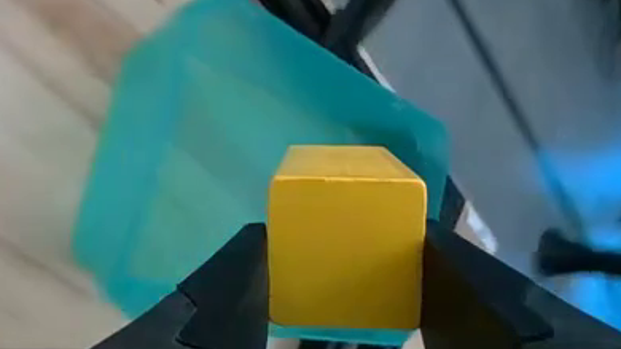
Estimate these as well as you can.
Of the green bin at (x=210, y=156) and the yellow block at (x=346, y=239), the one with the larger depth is the green bin.
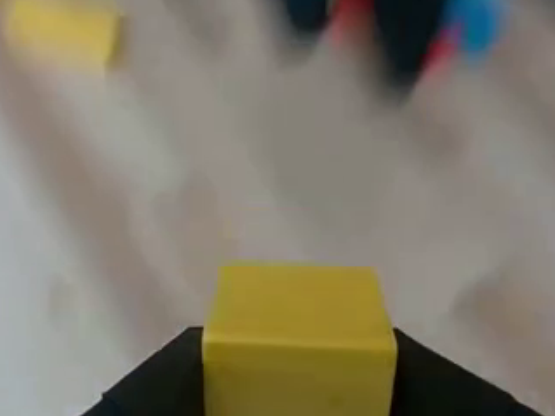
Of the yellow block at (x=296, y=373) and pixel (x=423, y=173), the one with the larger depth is pixel (x=423, y=173).
